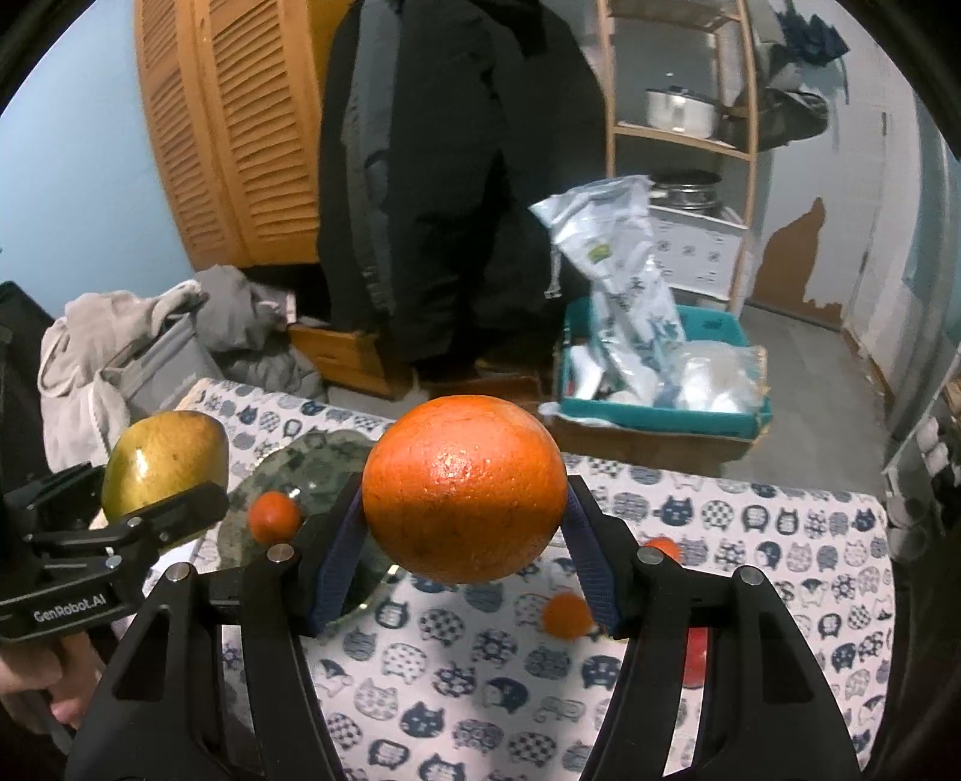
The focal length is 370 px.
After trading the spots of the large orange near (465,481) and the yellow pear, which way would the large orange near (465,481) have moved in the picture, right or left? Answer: Left.
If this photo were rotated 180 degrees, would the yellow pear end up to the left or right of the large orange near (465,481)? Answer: Right.
